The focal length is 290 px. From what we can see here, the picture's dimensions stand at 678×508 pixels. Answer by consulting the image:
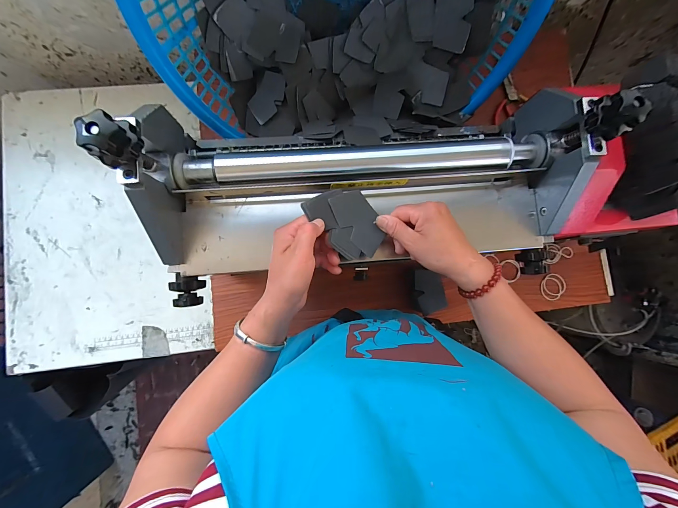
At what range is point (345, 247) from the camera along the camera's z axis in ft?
1.16

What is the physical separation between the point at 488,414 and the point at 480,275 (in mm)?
160

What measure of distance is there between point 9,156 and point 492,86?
898 mm

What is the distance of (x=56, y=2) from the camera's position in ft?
1.64

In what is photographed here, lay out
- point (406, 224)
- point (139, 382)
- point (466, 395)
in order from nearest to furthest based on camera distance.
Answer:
point (466, 395) < point (406, 224) < point (139, 382)

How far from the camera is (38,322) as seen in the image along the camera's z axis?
0.55m

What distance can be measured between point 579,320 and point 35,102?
1618 mm

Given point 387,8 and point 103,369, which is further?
point 103,369

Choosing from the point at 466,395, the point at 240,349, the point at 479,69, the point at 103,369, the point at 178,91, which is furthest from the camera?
the point at 103,369

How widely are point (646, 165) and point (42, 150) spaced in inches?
38.70

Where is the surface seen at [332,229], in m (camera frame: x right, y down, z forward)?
(-0.008, -0.029, 0.350)

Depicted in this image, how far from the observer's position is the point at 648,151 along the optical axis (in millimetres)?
359

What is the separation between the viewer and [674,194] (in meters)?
0.38

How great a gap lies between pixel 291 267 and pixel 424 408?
178 millimetres

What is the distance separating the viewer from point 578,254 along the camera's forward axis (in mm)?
623

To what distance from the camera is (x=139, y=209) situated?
12.85 inches

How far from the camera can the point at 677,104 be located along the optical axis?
32.7 cm

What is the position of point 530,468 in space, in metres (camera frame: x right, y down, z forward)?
(0.108, 0.121, 0.165)

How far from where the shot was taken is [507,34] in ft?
1.45

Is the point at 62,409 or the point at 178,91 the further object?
the point at 62,409

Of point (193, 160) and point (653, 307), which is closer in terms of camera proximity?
point (193, 160)

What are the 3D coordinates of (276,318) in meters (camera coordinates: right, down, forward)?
(-0.066, 0.068, 0.309)

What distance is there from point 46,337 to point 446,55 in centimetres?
86.7
